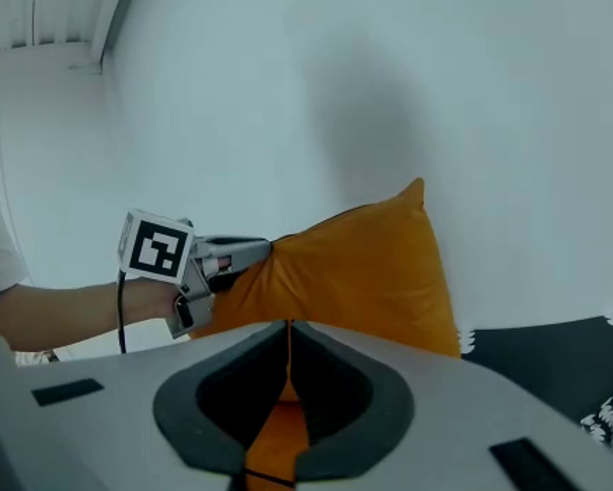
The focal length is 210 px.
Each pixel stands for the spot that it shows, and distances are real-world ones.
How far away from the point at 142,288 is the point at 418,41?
24.29 inches

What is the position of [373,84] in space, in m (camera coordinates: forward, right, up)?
(0.356, 0.147, 0.325)

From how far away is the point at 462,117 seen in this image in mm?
304

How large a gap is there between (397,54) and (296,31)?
0.263 metres

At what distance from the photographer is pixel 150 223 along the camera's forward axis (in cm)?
18.7

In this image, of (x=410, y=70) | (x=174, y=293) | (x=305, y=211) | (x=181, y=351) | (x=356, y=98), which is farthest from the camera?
(x=305, y=211)

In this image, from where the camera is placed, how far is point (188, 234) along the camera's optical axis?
0.696 ft

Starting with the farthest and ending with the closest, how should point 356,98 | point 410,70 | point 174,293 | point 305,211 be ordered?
point 305,211
point 356,98
point 410,70
point 174,293

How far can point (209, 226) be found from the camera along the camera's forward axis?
0.872m

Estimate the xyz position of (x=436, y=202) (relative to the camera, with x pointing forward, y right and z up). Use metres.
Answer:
(0.398, 0.270, 0.081)

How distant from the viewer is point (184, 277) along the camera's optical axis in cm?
22.4

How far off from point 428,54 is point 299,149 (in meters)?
0.362

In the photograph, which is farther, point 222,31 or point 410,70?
point 222,31

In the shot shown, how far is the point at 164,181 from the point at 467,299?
1329 mm

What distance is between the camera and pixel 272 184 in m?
0.599

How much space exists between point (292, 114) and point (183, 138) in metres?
0.574

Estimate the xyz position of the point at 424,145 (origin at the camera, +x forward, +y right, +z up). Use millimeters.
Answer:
(364, 237, 190)

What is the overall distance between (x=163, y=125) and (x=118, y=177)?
2.755 feet

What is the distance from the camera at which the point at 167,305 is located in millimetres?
239

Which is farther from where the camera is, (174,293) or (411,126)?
(411,126)

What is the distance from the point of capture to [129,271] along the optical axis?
0.602 ft

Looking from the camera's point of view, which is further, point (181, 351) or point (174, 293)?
point (174, 293)

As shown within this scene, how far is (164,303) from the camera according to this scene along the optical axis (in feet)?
0.780
